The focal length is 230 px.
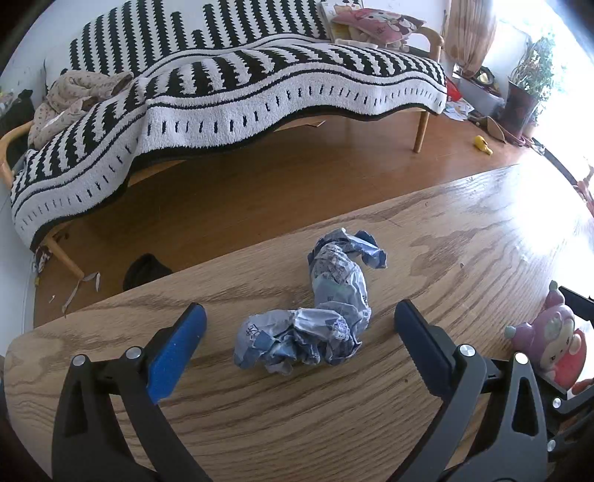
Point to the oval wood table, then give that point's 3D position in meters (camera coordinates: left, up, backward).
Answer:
[463,237], at (-0.129, 0.003, -0.144)

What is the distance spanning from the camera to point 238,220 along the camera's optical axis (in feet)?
2.534

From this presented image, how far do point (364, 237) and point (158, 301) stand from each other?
0.130 m

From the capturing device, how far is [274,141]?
1.078m

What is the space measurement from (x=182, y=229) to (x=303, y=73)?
643 millimetres

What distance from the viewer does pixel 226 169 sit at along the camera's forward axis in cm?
94.4

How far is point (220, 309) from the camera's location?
0.118m

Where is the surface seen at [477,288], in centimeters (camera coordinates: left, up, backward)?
(-12.4, -3.3, -12.0)

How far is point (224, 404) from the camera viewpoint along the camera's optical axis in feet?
0.288

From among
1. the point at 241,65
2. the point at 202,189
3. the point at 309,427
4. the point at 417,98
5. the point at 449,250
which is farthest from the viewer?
the point at 202,189

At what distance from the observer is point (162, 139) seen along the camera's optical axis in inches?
15.19

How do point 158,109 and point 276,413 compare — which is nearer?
point 276,413

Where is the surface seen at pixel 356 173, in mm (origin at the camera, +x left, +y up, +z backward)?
(-250, 287, -921)

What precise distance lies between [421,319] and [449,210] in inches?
4.71

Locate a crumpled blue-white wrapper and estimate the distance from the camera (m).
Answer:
[316, 315], 0.083 m

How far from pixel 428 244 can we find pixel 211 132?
48.3 centimetres

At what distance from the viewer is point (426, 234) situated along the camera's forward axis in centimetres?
14.6

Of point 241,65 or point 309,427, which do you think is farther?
point 241,65

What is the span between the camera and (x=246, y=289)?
0.126 m
